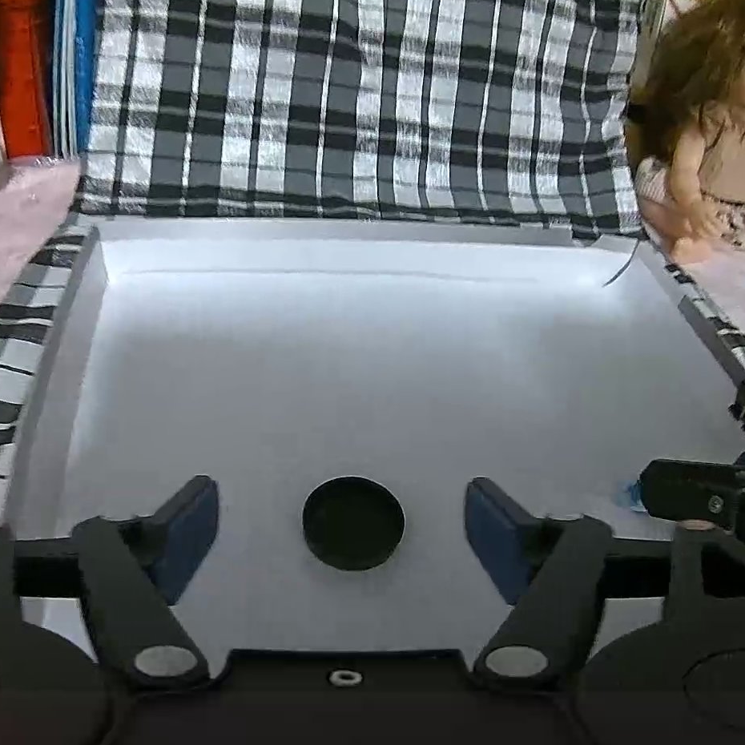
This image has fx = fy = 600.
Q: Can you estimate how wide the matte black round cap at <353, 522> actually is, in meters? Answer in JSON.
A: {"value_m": 0.035}
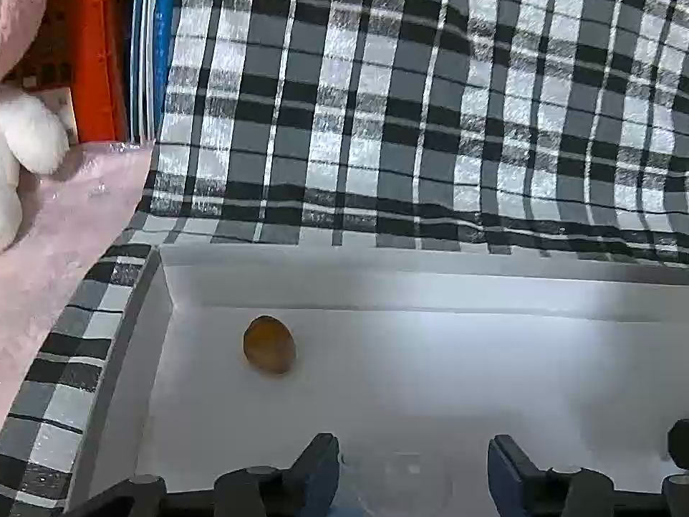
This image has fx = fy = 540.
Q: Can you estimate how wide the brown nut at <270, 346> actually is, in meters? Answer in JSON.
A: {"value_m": 0.022}
